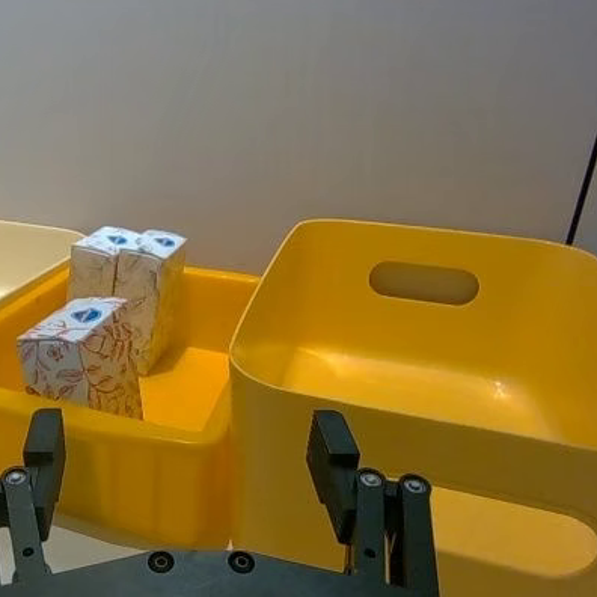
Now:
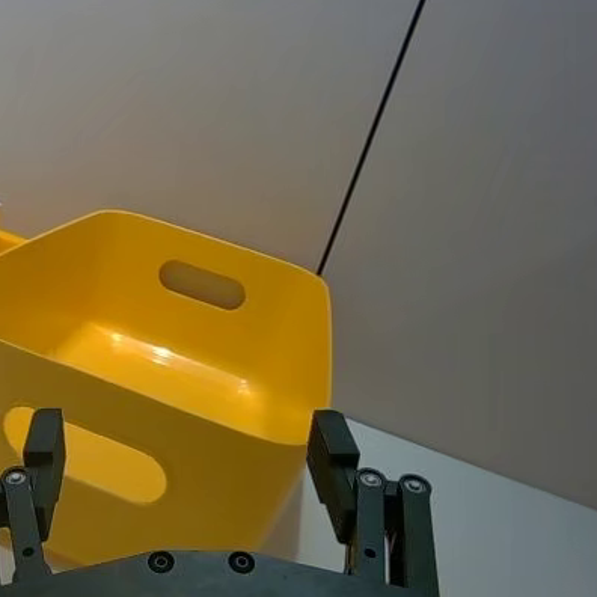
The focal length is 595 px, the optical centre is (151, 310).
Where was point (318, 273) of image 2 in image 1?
[570, 243]
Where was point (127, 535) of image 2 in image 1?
out of view
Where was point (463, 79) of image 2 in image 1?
out of view
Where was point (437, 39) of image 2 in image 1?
out of view
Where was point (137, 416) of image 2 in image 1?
[557, 471]
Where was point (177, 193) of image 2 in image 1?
[378, 187]
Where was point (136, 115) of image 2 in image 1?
[317, 111]
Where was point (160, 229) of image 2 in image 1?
[365, 230]
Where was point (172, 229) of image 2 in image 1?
[380, 228]
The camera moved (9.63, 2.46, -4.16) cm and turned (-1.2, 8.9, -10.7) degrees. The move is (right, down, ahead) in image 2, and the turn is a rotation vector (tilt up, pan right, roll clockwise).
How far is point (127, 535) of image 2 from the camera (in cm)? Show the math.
Same point in image 1: out of view, so can't triangulate
Depth by eye ≈ 28.3 cm
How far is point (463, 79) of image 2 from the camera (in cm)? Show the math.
Same point in image 1: out of view, so can't triangulate
Depth by eye ≈ 43.2 cm
